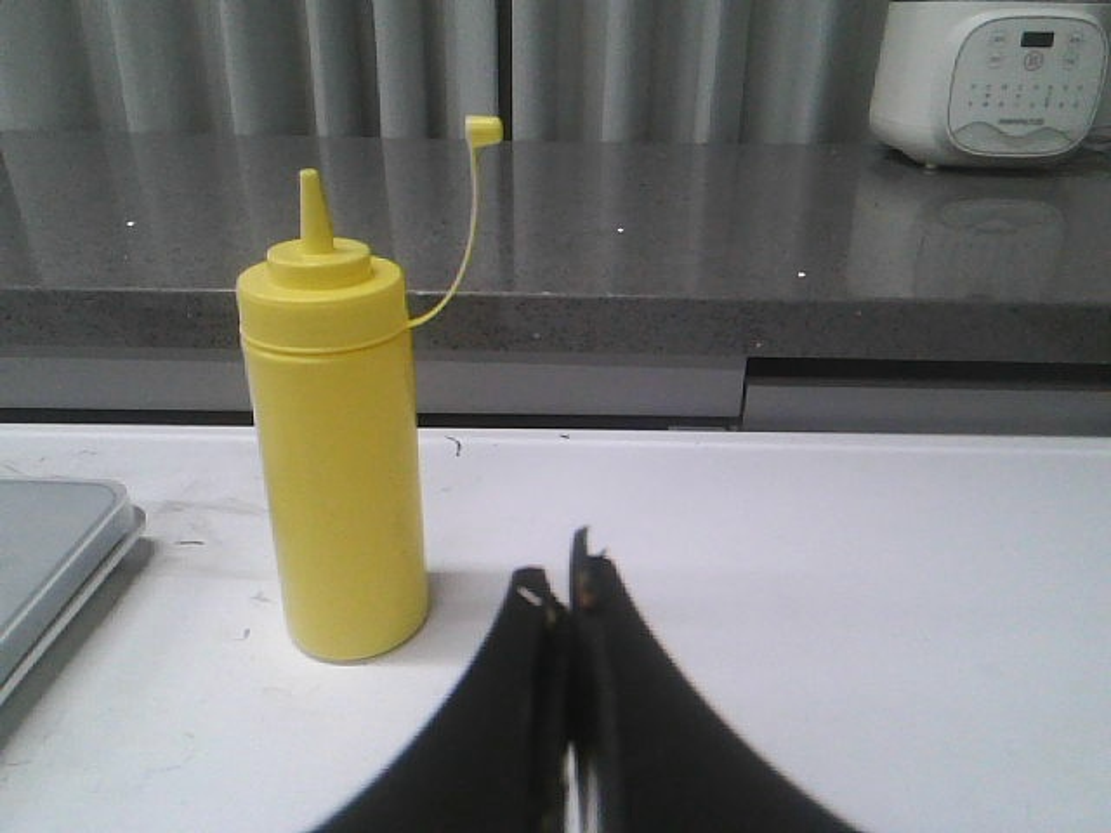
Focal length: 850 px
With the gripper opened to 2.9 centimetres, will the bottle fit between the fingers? no
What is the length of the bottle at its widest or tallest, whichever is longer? ~20.0 centimetres
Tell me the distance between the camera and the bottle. ~30.3 centimetres
